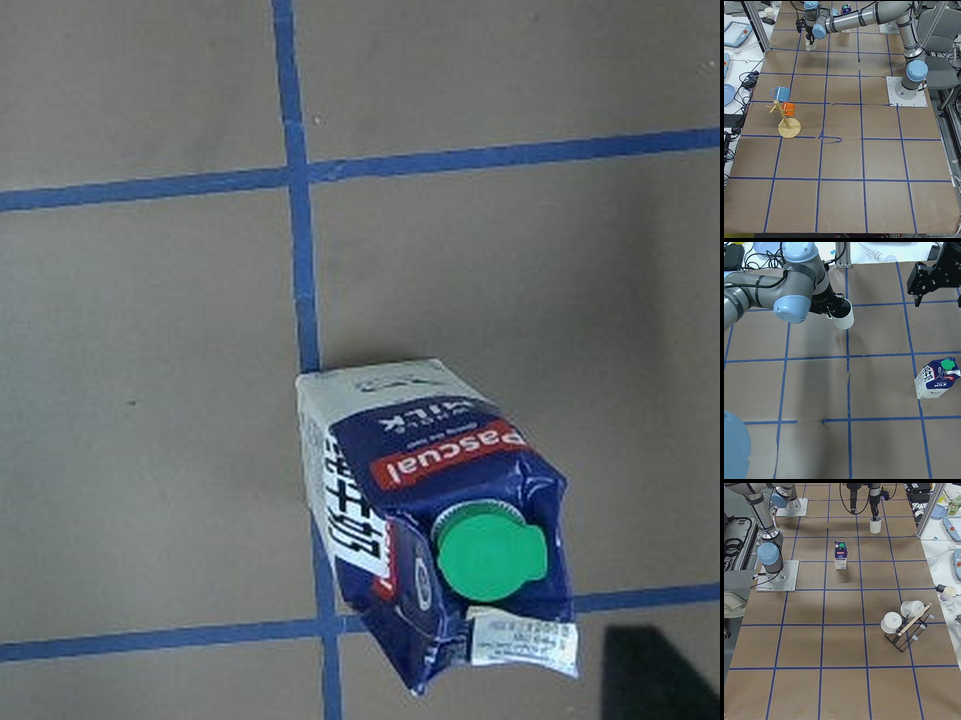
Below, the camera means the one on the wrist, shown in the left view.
fingertip distance (the carton @ (436, 517)): 0.199 m.
